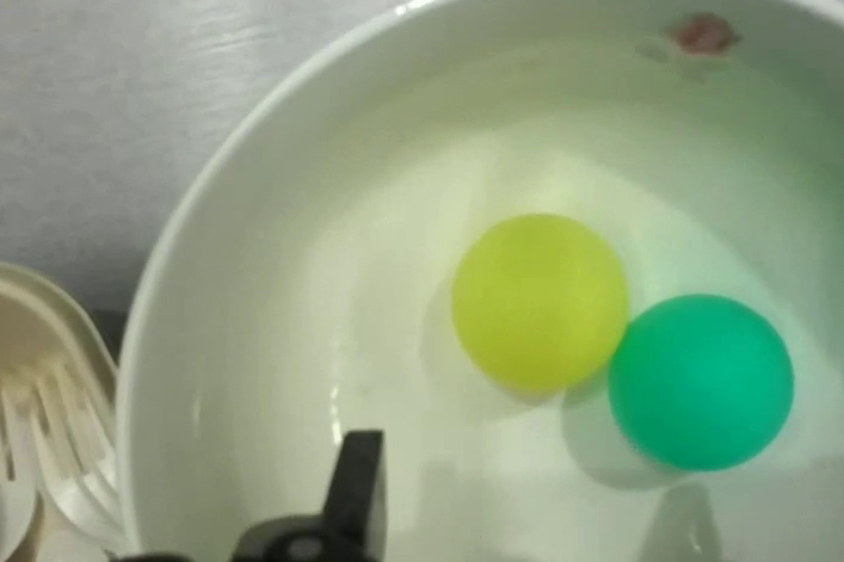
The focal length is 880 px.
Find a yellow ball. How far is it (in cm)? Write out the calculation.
Position in the image: (540, 302)
Endpoints: (477, 240), (604, 367)
Span in pixels = √((604 − 477)² + (367 − 240)²) = 180 px
Real span ≈ 4.0 cm
Distance from the camera = focal length × real span / span in pixels = 880 × 4.0 / 180 = 19.6 cm
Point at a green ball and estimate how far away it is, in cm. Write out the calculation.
Position in the image: (701, 383)
Endpoints: (607, 383), (794, 383)
Span in pixels = 794 − 607 = 187 px
Real span ≈ 4.0 cm
Distance from the camera = focal length × real span / span in pixels = 880 × 4.0 / 187 = 18.8 cm
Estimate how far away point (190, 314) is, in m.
0.17
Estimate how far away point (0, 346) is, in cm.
21.4
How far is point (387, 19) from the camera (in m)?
0.15
